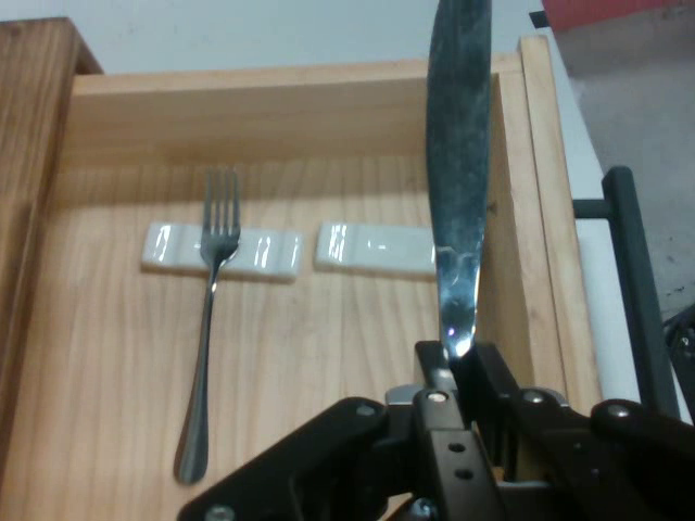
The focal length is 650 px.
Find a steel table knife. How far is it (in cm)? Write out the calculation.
Location: (458, 163)
Opposite edges: (428, 178), (488, 179)
Apparent size = √((488 - 428)² + (179 - 178)²) = 60 px
Physical size ≈ 1.6 cm
Depth = focal length × physical size / apparent size = 650 × 1.6 / 60 = 17.3 cm
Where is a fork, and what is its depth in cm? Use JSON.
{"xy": [209, 326], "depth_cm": 46.3}
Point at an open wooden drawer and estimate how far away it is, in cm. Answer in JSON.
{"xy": [531, 218], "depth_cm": 37.8}
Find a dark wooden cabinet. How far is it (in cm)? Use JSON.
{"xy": [28, 131], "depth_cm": 42.2}
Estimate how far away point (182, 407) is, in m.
0.444
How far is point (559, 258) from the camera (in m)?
0.367
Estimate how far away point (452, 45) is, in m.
0.172
